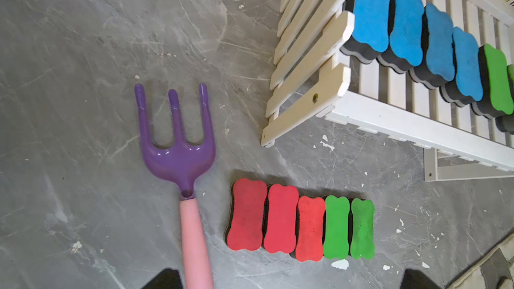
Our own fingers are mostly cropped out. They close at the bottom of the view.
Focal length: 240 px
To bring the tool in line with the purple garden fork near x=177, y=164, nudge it left.
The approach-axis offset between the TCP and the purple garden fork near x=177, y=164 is 15.3 centimeters.
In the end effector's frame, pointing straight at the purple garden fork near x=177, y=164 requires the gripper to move down.
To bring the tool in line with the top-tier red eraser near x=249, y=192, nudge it left.
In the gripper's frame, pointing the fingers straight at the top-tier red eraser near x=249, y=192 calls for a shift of 4.2 centimeters to the left and 7.0 centimeters down.
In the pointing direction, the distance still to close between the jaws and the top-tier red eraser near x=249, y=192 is 15.2 centimeters.
